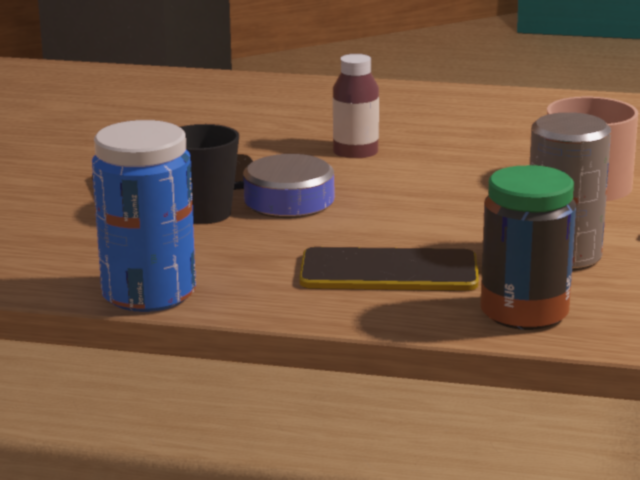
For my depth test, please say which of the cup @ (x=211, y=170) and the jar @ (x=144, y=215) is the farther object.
the cup
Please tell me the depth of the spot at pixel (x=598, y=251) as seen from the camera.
129 centimeters
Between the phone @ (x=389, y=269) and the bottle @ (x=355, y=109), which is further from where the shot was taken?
the bottle
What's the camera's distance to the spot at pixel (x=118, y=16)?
335 centimeters
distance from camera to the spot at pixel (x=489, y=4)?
449 centimeters
